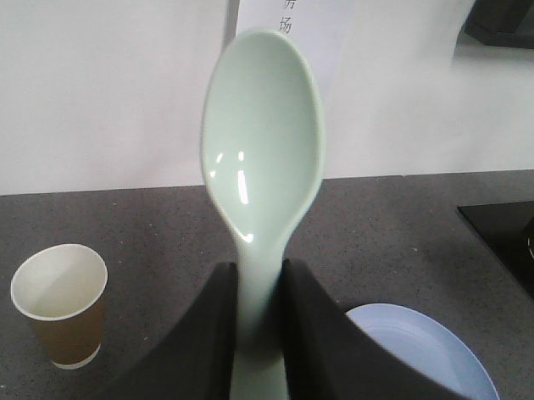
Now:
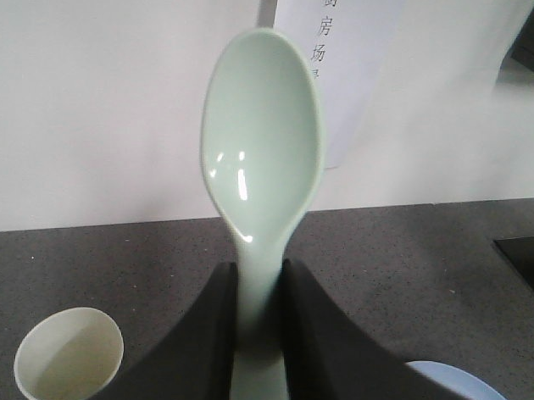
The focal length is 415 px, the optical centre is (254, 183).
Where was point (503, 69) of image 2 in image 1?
[459, 43]
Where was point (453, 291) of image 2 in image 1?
[415, 250]
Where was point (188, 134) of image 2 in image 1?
[169, 103]
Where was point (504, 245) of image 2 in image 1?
[467, 211]
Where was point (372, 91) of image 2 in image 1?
[338, 63]
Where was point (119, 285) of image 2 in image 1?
[106, 241]
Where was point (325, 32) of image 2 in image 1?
[291, 6]
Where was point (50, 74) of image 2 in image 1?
[41, 43]
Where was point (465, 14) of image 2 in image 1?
out of view
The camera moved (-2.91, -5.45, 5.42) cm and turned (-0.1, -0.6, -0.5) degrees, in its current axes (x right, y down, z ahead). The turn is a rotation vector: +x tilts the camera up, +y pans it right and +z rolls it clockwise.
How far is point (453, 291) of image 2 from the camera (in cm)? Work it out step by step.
Same point in image 1: (415, 250)
Lens distortion: small
Without the rotation = (415, 250) rotated by (0.1, 0.6, 0.5) degrees = (419, 251)
Disparity in y = 251 - 291 = -40 px
Pixels from centre = 251 - 183 = 68 px
Depth = (focal length * move down - pixels from centre * move ahead) / disparity = (415 * (-5.45) - 68 * 5.42) / (-40) = (-2261.75 - 368.56) / (-40) = -2630.31 / (-40) = 65.8 cm
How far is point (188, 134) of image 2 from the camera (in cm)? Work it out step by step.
Same point in image 1: (169, 103)
Lens distortion: small
Without the rotation = (169, 103) rotated by (0.1, 0.6, 0.5) degrees = (174, 102)
Disparity in y = 102 - 134 = -32 px
Pixels from centre = 102 - 183 = -81 px
Depth = (focal length * move down - pixels from centre * move ahead) / disparity = (415 * (-5.45) - (-81) * 5.42) / (-32) = (-2261.75 - (-439.02)) / (-32) = -1822.73 / (-32) = 57.0 cm
